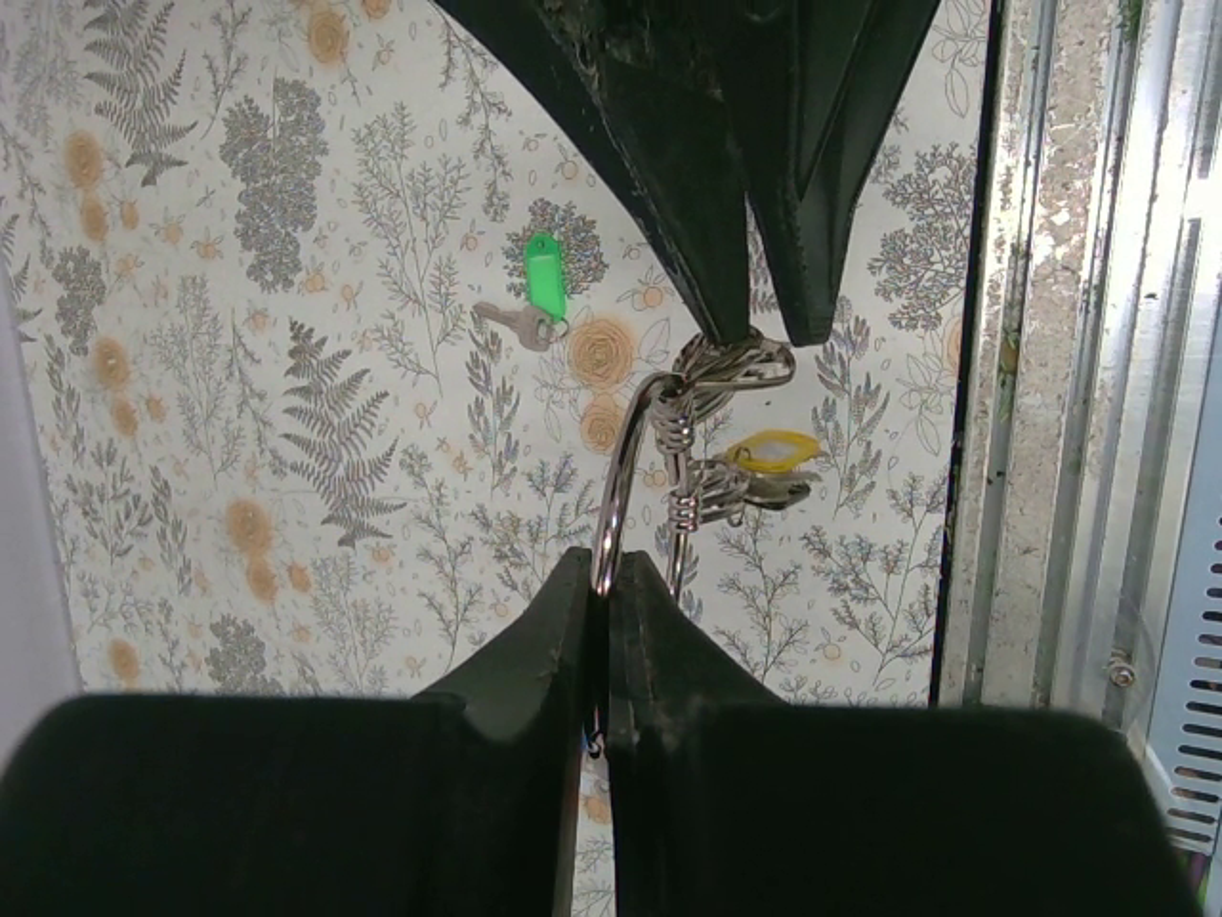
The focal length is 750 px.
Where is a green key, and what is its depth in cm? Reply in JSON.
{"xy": [545, 268], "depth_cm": 40.6}
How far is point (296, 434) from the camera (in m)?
0.505
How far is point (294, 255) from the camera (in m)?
0.474
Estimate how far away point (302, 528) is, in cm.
52.1
